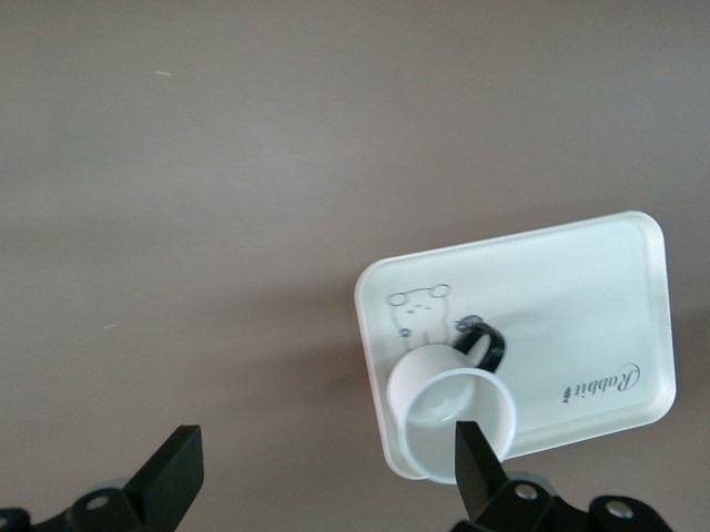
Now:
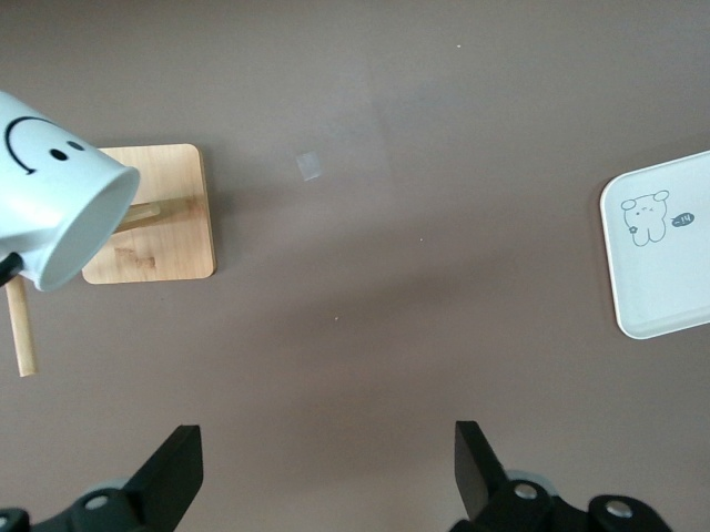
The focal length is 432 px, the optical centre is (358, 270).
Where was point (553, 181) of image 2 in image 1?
[296, 258]
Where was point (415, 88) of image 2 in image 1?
[104, 117]
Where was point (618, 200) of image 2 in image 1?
[383, 292]
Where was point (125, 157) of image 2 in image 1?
out of view
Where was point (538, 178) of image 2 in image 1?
[276, 254]
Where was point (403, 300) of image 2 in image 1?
[82, 405]
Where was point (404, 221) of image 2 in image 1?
[85, 294]
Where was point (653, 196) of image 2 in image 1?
[430, 291]
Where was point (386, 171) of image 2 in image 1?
[60, 224]
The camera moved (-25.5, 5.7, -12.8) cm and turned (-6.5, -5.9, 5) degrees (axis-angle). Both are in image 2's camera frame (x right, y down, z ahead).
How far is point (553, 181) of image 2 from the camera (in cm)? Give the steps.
Match in image 1: (296, 258)
Lens distortion: small
With the camera's turn undone = (296, 258) rotated by (6.5, 5.9, -5) degrees = (338, 212)
Shift in x = 338 - 553 = -215 px
Pixels from centre = 338 - 358 = -20 px
Depth = (focal length · move right - pixels from centre · move ahead) / shift = (432 · (-25.5) - (-20) · (-12.8)) / (-215) = (-11016 - 256) / (-215) = -11272 / (-215) = 52.4 cm
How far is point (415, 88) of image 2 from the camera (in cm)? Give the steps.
Match in image 1: (104, 117)
Lens distortion: small
With the camera's turn undone = (104, 117) rotated by (6.5, 5.9, -5) degrees = (137, 91)
Shift in x = 137 - 415 = -278 px
Pixels from centre = 137 - 358 = -221 px
Depth = (focal length · move right - pixels from centre · move ahead) / shift = (432 · (-25.5) - (-221) · (-12.8)) / (-278) = (-11016 - 2828.8) / (-278) = -13844.8 / (-278) = 49.8 cm
